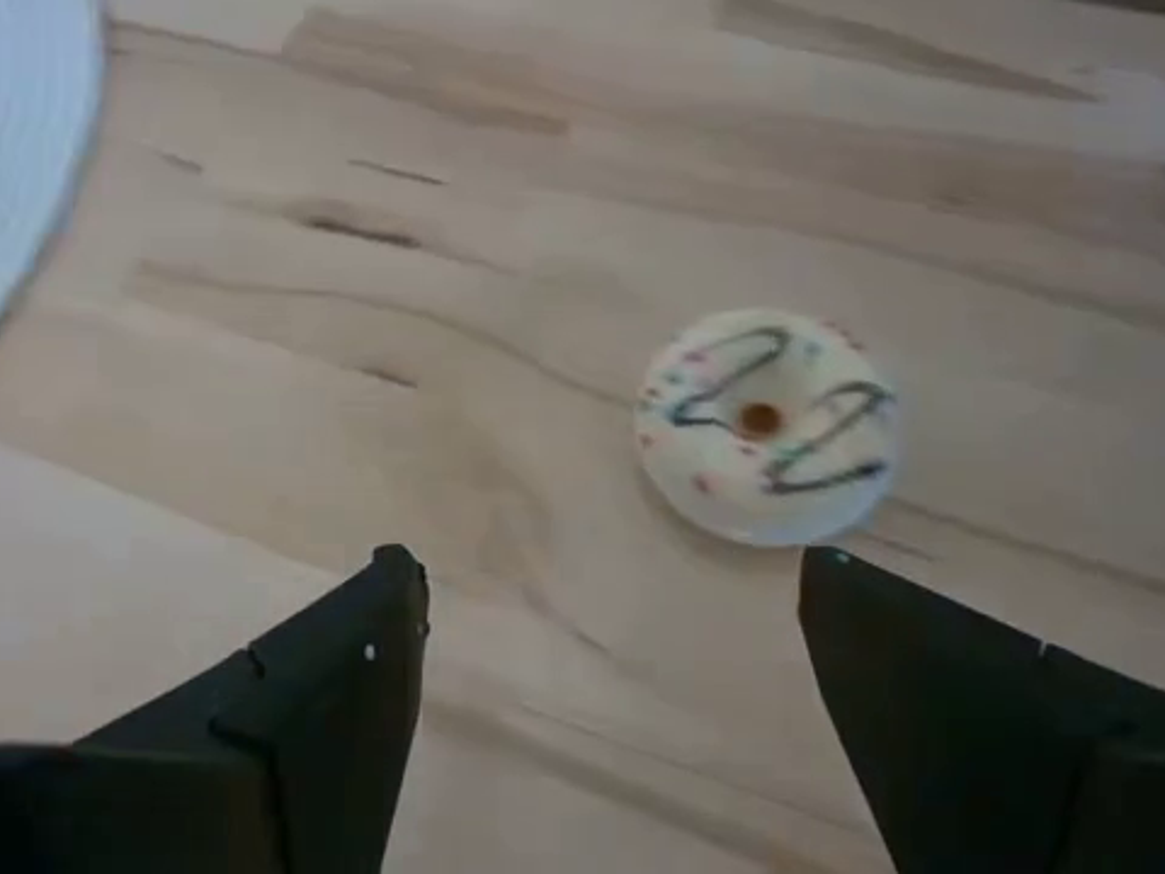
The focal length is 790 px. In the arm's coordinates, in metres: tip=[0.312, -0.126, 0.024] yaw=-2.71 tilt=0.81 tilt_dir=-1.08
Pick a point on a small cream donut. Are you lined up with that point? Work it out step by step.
Small cream donut: pixel (768, 455)
Where the gripper would land, going straight down: (615, 635)
Gap right in the image ≈ 0.029 m
Gap up in the image ≈ 0.029 m
Image right, in the arm's axes = (cos(yaw), sin(yaw)) = (cos(-2.71), sin(-2.71)) = (-0.908, -0.418)
Image up, in the arm's axes = (-sin(yaw), cos(yaw)) = (0.418, -0.908)
Move = gap right × image right + gap up × image up = 0.029 × (-0.908, -0.418) + 0.029 × (0.418, -0.908) = (-0.014, -0.038) m
Target = tip + move = (0.312, -0.126) + (-0.014, -0.038) = (0.298, -0.164) m
Distance to move = √((-0.014)² + (-0.038)²) = 0.040 m
Lined up (within 0.02 m)? 0.040 ≥ 0.02, so no
